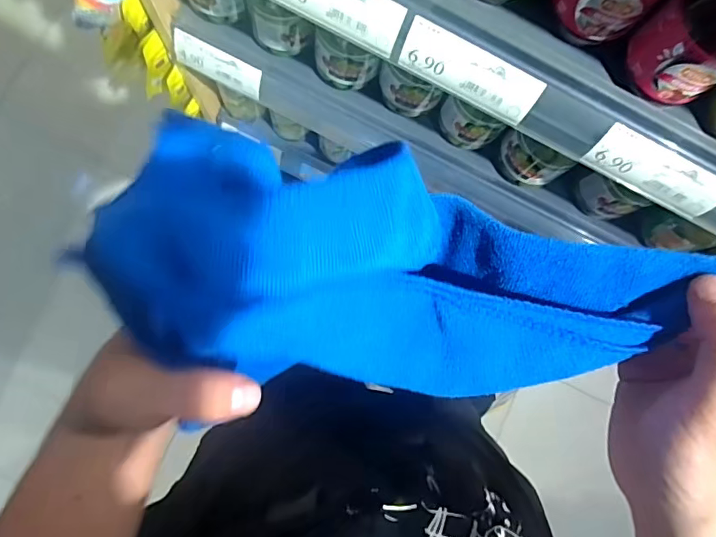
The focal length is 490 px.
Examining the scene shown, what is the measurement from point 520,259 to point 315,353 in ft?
0.33

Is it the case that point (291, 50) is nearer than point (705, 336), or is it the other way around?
point (705, 336)

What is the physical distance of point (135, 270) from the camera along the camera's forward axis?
6.23 inches

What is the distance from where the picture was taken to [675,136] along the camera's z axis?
0.32 metres

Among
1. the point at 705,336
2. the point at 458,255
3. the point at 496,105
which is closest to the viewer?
the point at 705,336

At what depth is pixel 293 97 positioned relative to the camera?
53.5 centimetres

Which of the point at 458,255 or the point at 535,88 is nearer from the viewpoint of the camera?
the point at 458,255

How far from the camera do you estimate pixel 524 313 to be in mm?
210

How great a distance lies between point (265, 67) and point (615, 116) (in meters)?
0.35

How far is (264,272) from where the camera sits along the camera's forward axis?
0.17 meters

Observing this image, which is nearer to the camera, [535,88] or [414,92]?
[535,88]

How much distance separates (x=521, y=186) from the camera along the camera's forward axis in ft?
1.68

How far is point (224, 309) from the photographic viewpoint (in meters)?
0.17

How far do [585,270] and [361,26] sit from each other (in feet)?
0.77

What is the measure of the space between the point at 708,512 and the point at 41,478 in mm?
312

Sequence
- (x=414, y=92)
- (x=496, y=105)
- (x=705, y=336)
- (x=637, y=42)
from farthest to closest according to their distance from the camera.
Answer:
(x=414, y=92) → (x=496, y=105) → (x=637, y=42) → (x=705, y=336)

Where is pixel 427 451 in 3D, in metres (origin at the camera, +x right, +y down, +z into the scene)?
(0.052, 0.136, 0.357)

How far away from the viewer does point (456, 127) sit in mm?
478

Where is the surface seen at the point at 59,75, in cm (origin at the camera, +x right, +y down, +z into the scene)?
(-86.1, -55.7, 144.3)

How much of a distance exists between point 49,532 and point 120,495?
0.03 meters

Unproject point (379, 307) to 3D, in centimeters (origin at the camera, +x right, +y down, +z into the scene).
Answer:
(0.9, 1.7, 20.5)

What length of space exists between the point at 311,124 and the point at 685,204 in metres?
0.38

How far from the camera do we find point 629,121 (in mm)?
322
